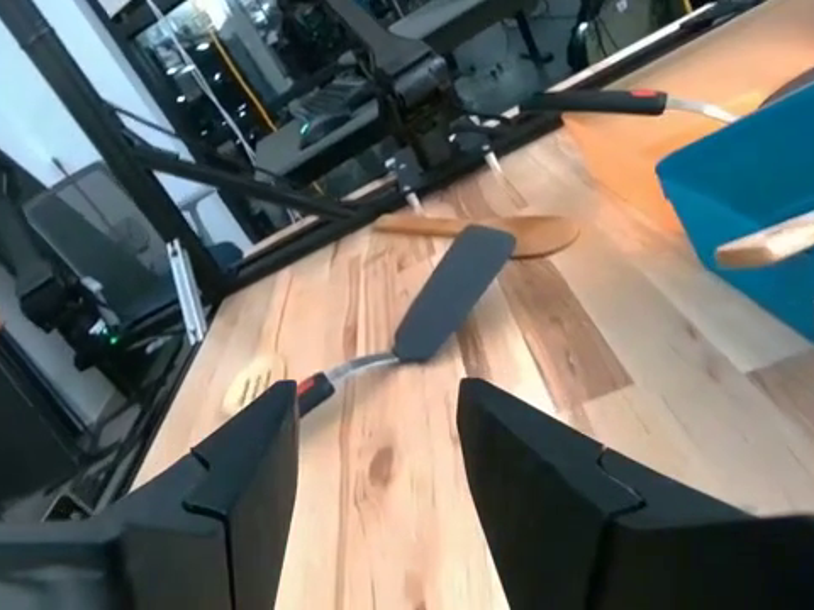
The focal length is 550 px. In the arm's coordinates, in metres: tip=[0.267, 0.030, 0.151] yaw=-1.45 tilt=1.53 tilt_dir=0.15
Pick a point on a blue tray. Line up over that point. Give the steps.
Blue tray: pixel (782, 161)
Spot straight below the gripper: below the picture
Gap right in the picture ≈ 0.231 m
Gap up in the picture ≈ 0.250 m
Picture right, in the arm's axes = (cos(yaw), sin(yaw)) = (cos(-1.45), sin(-1.45)) = (0.121, -0.993)
Picture up, in the arm's axes = (-sin(yaw), cos(yaw)) = (0.993, 0.121)
Move = gap right × picture right + gap up × picture up = 0.231 × (0.121, -0.993) + 0.250 × (0.993, 0.121) = (0.276, -0.199) m
Target = tip + move = (0.267, 0.030) + (0.276, -0.199) = (0.543, -0.169) m
Length of the move = √(0.276² + (-0.199)²) = 0.340 m
Lined up to begin with (within 0.02 m)? 0.340 ≥ 0.02, so no
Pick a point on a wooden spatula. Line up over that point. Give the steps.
Wooden spatula: pixel (545, 234)
Spot straight below the gripper: below the picture
Gap right in the picture ≈ 0.108 m
Gap up in the picture ≈ 0.367 m
Picture right, in the arm's axes = (cos(yaw), sin(yaw)) = (cos(-1.45), sin(-1.45)) = (0.121, -0.993)
Picture up, in the arm's axes = (-sin(yaw), cos(yaw)) = (0.993, 0.121)
Move = gap right × picture right + gap up × picture up = 0.108 × (0.121, -0.993) + 0.367 × (0.993, 0.121) = (0.377, -0.063) m
Target = tip + move = (0.267, 0.030) + (0.377, -0.063) = (0.644, -0.033) m
Length of the move = √(0.377² + (-0.063)²) = 0.382 m
Lined up to begin with (within 0.02 m)? 0.382 ≥ 0.02, so no
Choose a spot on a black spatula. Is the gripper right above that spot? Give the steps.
Black spatula: pixel (477, 256)
Spot straight below the gripper: below the picture
Gap right in the picture ≈ 0.045 m
Gap up in the picture ≈ 0.314 m
Picture right, in the arm's axes = (cos(yaw), sin(yaw)) = (cos(-1.45), sin(-1.45)) = (0.121, -0.993)
Picture up, in the arm's axes = (-sin(yaw), cos(yaw)) = (0.993, 0.121)
Move = gap right × picture right + gap up × picture up = 0.045 × (0.121, -0.993) + 0.314 × (0.993, 0.121) = (0.317, -0.007) m
Target = tip + move = (0.267, 0.030) + (0.317, -0.007) = (0.584, 0.023) m
Length of the move = √(0.317² + (-0.007)²) = 0.317 m
Lined up (within 0.02 m)? 0.317 ≥ 0.02, so no
